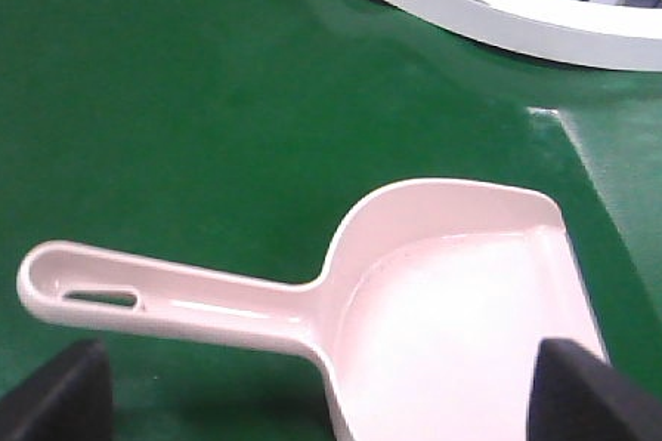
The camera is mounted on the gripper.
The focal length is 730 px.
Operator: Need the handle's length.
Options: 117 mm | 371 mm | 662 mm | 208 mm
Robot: 117 mm
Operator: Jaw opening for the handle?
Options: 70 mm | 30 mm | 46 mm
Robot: 30 mm
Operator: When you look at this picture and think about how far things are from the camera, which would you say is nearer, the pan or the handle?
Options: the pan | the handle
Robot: the handle
